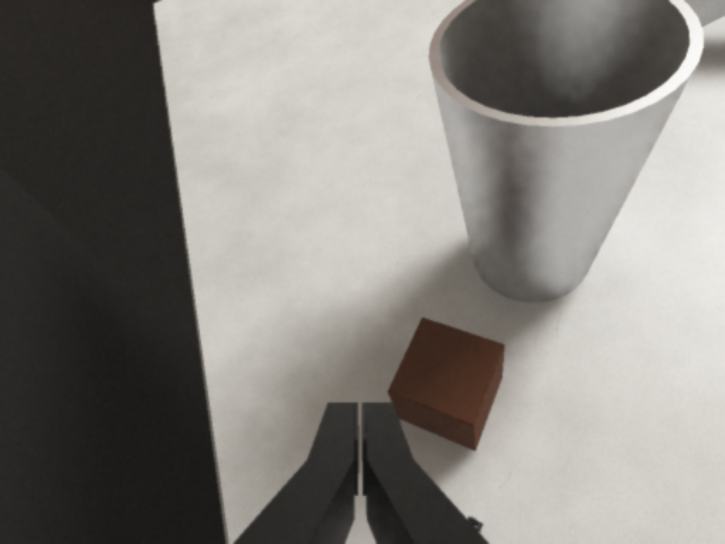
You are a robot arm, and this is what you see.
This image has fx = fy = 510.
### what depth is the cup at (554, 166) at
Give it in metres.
0.139 m.

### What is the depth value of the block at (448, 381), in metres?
0.173 m.

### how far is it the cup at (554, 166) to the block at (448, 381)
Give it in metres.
0.078 m.

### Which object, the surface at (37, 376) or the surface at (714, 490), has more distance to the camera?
The surface at (37, 376).

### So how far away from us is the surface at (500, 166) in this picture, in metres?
0.147 m.

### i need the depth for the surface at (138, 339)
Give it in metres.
0.683 m.

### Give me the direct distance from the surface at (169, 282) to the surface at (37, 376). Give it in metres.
0.637 m.

